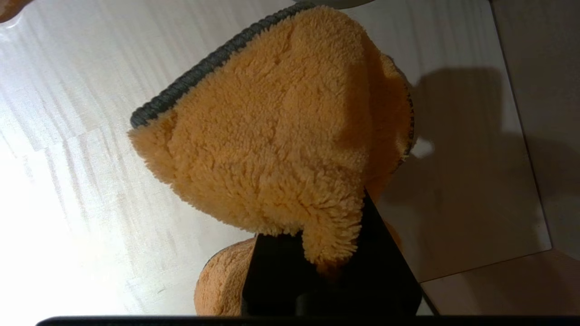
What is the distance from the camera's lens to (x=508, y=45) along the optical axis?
183mm

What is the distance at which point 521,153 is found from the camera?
0.211 meters

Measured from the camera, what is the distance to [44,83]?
248mm

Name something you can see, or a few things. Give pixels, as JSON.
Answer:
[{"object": "cloth", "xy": [281, 131]}]

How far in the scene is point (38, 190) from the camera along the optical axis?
0.855ft

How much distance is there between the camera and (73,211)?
10.23 inches

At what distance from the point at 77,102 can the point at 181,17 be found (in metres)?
0.115

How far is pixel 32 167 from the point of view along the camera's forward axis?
25.9 centimetres

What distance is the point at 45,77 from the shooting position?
9.73 inches

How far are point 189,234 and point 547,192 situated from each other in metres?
0.273

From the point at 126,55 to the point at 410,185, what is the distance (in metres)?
0.250

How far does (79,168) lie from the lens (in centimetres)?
25.4

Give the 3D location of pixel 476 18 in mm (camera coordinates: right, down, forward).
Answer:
(129, -102, 200)

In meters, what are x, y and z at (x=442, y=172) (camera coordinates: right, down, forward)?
(0.116, 0.005, 0.222)

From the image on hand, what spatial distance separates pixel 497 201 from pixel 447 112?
0.079 metres
